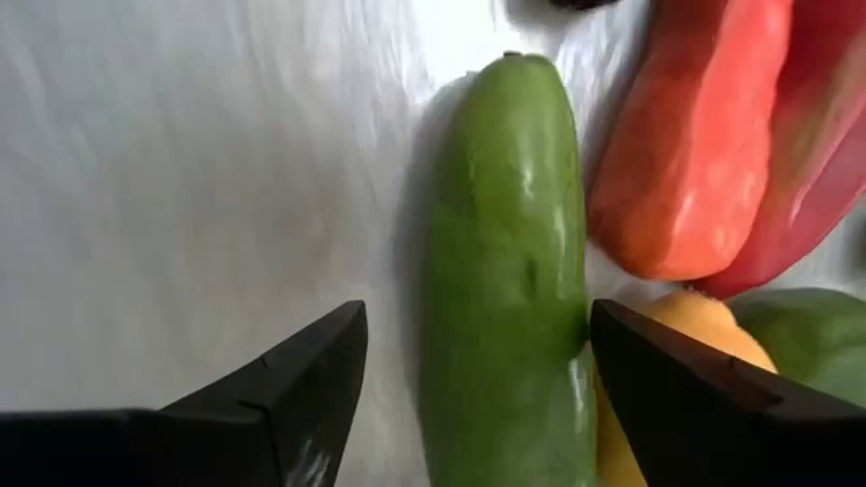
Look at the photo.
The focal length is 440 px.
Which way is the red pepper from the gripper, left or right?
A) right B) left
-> A) right
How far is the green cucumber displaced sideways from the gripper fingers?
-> 0.006 m right
